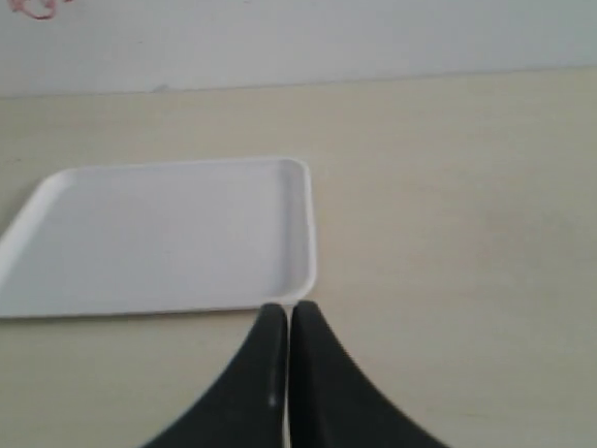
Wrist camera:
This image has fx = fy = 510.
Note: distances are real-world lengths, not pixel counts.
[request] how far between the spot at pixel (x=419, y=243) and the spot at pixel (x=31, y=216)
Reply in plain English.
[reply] The spot at pixel (x=419, y=243) and the spot at pixel (x=31, y=216) sit about 34.1 centimetres from each other.
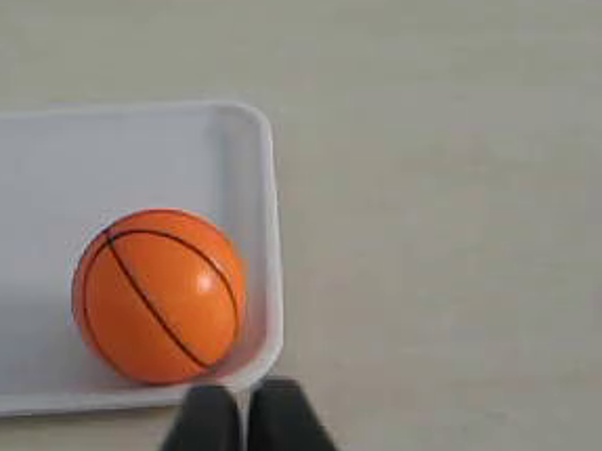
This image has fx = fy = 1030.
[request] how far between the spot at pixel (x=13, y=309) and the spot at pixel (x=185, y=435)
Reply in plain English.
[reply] The spot at pixel (x=13, y=309) and the spot at pixel (x=185, y=435) sit about 31.8 centimetres from each other.
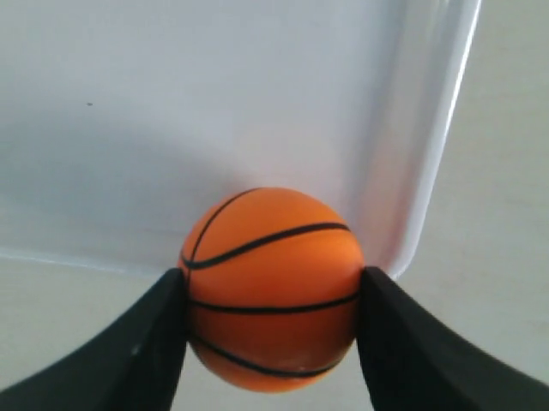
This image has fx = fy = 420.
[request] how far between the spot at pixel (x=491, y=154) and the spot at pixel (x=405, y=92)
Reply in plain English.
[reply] The spot at pixel (x=491, y=154) and the spot at pixel (x=405, y=92) sit about 3.8 centimetres from each other.
